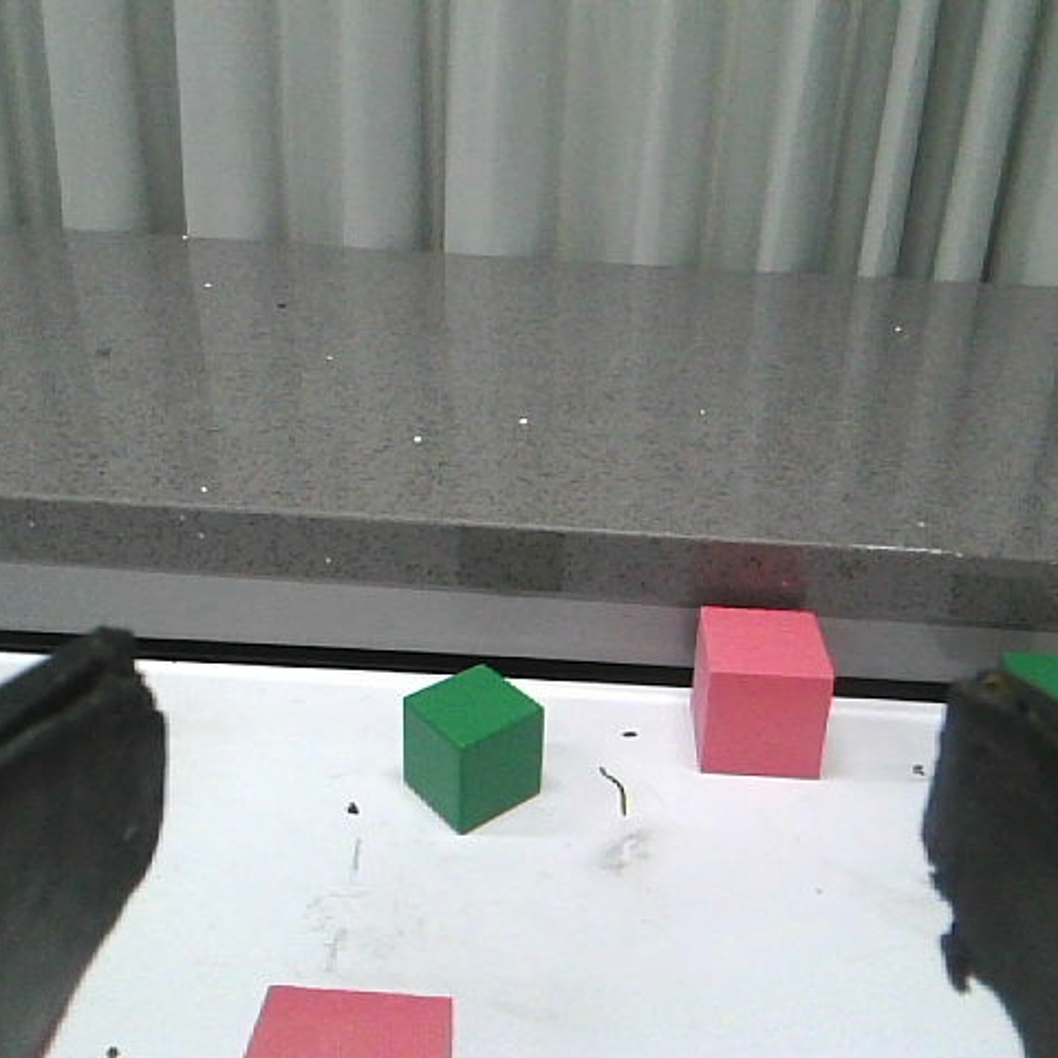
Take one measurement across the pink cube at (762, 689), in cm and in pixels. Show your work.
Physical size ≈ 8.1 cm
Opposite edges: (758, 775), (767, 612)
Size in the image = √((767 − 758)² + (775 − 612)²) = 163 px
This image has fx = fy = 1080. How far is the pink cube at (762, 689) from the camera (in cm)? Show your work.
Distance = focal length × physical size ÷ size in the image = 1080 × 8.1 ÷ 163 = 53.7 cm
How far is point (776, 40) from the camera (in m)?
1.069
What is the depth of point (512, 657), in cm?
60.4
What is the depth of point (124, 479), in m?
0.595
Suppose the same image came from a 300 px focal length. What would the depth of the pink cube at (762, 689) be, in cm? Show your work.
Distance = focal length × physical size ÷ size in the image = 300 × 8.1 ÷ 163 = 14.9 cm
